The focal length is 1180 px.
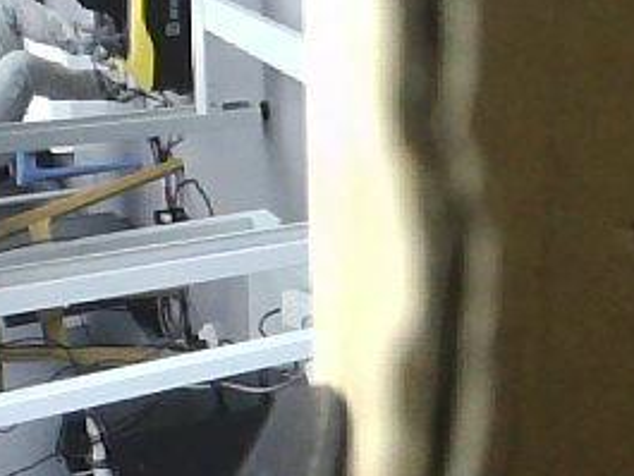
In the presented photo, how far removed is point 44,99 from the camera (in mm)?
5019

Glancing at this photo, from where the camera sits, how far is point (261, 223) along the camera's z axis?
3476 millimetres

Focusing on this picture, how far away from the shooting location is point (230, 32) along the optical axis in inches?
143.32

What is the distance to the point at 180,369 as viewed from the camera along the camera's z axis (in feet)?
8.309

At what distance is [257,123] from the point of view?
3.874m

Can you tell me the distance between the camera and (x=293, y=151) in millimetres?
3605

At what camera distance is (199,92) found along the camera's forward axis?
4.107 m

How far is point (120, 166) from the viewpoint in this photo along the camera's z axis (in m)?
5.078

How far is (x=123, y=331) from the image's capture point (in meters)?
5.164
